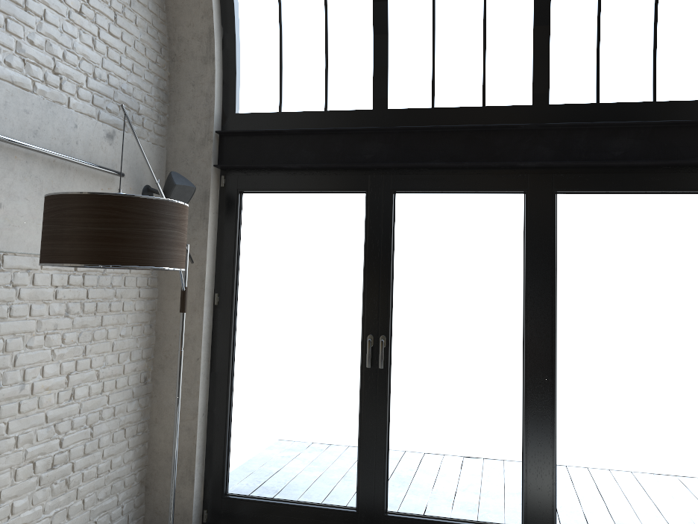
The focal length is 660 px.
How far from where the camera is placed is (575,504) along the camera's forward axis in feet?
17.1

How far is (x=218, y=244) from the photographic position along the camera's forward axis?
4.52 metres

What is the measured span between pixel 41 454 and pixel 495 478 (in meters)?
3.86

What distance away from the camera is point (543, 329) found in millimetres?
4020

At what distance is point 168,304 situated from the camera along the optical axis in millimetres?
4433

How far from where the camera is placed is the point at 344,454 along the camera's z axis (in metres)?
6.52

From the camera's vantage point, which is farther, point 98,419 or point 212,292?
point 212,292

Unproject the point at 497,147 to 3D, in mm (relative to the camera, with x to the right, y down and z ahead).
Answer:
(923, -715, 4082)

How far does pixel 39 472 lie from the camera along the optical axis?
3372 millimetres

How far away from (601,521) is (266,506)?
2419mm

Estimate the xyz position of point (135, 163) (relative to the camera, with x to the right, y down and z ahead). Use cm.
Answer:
(-134, -62, 411)

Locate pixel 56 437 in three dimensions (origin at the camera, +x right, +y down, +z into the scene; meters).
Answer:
(-1.52, 0.91, 3.49)

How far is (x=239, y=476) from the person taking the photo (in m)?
5.66

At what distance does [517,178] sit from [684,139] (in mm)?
972

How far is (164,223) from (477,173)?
227 centimetres

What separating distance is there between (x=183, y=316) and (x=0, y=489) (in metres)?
1.30

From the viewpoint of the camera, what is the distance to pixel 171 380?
4.40 metres

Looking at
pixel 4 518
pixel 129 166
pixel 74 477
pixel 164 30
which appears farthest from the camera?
pixel 164 30

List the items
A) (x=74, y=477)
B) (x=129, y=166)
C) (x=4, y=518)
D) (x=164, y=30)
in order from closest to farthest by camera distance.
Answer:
(x=4, y=518) → (x=74, y=477) → (x=129, y=166) → (x=164, y=30)

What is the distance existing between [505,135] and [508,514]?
277 cm

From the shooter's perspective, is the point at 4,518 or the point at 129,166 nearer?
the point at 4,518

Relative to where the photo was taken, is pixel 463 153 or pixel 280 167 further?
pixel 280 167

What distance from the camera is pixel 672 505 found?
529 centimetres
